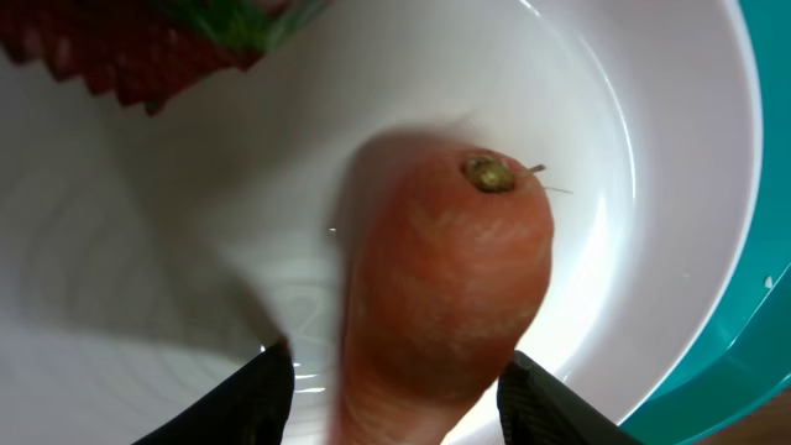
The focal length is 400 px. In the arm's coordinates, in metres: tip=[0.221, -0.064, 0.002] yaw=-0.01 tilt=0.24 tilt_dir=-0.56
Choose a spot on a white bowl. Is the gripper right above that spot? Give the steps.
White bowl: at (168, 234)
Spot straight below the gripper: (385, 333)
Offset right in the picture: about -0.041 m
Offset up in the picture: about 0.037 m
Picture right, in the arm's axes = (cos(yaw), sin(yaw)) = (cos(-0.01), sin(-0.01)) = (1.000, -0.010)
Picture up, in the arm's axes = (-sin(yaw), cos(yaw)) = (0.010, 1.000)
Move = offset right * picture right + offset up * picture up = -0.041 * (1.000, -0.010) + 0.037 * (0.010, 1.000) = (-0.041, 0.037) m
Goal = tip + move = (0.221, -0.064) + (-0.041, 0.037) = (0.180, -0.027) m
Distance to move = sqrt((-0.041)^2 + 0.037^2) = 0.055 m
Lined up (within 0.02 m)? 0.055 >= 0.02, so no
